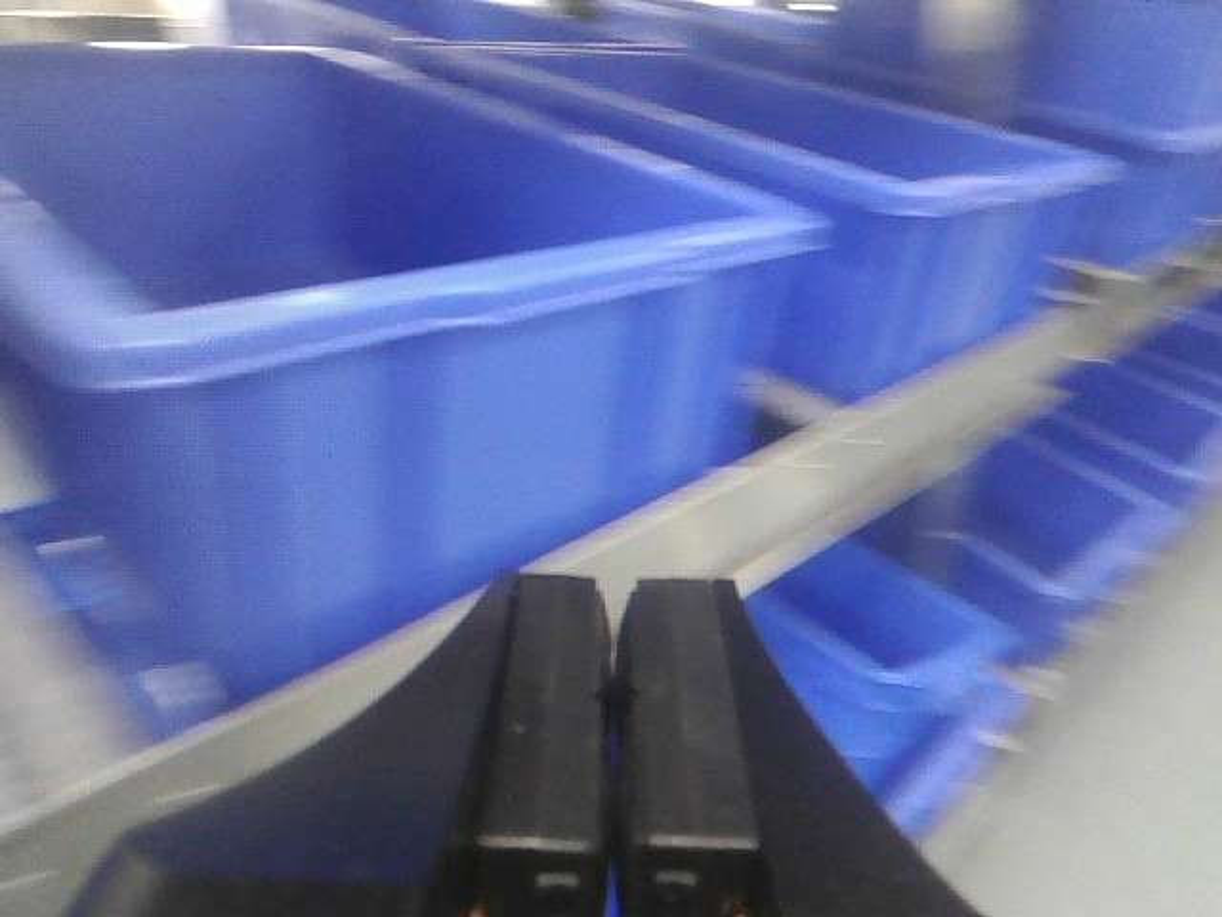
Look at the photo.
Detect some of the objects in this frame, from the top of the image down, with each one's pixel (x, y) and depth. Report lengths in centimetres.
1. blue plastic bin: [1117, 63], 90.2 cm
2. blue plastic bin: [946, 232], 62.9 cm
3. blue plastic bin: [325, 346], 31.4 cm

